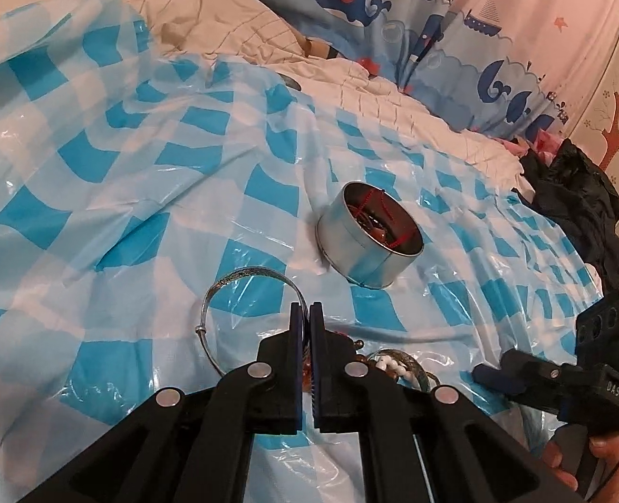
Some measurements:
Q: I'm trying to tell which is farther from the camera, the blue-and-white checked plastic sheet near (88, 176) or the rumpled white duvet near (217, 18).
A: the rumpled white duvet
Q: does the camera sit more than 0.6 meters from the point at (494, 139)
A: yes
